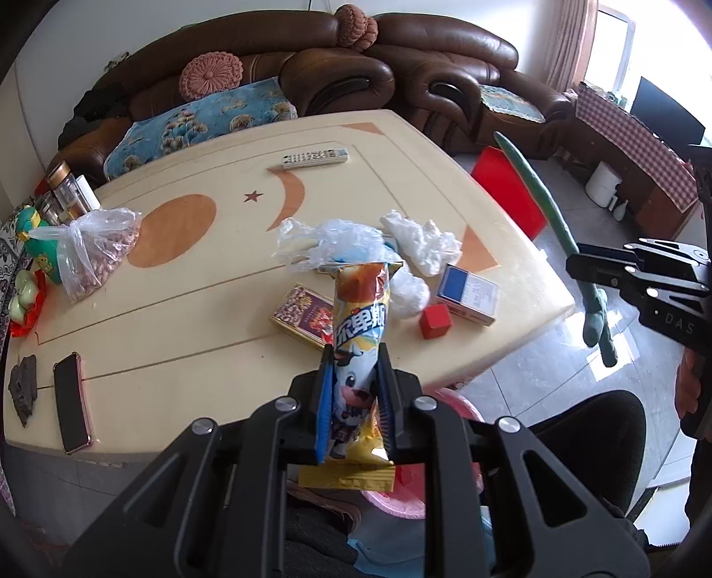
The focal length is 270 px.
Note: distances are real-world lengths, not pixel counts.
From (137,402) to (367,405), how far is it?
1.126ft

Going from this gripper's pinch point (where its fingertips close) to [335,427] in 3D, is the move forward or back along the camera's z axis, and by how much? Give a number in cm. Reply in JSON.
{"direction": "back", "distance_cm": 3.5}

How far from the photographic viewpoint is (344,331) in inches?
4.31

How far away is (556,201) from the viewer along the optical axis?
4.411 ft

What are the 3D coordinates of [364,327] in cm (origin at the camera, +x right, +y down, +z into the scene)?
(0.3, 1.7, 10.9)

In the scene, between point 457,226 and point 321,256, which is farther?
point 457,226

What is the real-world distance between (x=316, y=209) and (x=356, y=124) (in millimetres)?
400

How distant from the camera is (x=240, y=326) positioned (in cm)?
32.2

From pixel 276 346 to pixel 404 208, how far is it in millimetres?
311

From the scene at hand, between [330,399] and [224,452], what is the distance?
0.139ft

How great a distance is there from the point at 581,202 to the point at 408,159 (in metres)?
1.745

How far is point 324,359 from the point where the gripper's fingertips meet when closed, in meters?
0.030

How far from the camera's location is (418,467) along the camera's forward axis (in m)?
0.553

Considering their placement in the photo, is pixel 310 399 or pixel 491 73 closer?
pixel 310 399

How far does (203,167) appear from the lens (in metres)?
0.543

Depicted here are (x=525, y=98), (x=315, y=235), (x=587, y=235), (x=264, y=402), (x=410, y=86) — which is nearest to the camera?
(x=264, y=402)

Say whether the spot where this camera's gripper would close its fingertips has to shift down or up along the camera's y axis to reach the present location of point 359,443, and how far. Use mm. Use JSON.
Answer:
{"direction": "down", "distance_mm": 28}

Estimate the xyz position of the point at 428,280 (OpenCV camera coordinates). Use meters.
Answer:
(0.099, -0.008, 0.368)

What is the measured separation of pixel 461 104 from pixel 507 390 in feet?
4.589

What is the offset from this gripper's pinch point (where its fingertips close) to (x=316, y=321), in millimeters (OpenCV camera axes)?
(-45, 5, 176)

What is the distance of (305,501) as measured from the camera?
1.389 feet

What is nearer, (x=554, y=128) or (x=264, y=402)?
(x=264, y=402)

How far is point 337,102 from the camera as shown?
3.300 ft

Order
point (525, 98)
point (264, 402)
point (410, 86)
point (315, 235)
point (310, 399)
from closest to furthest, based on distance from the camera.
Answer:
point (310, 399) < point (264, 402) < point (315, 235) < point (410, 86) < point (525, 98)

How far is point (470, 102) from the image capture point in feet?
3.818

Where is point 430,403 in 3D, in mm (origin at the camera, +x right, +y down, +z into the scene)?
(23, 36, 77)

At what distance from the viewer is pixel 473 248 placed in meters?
0.412
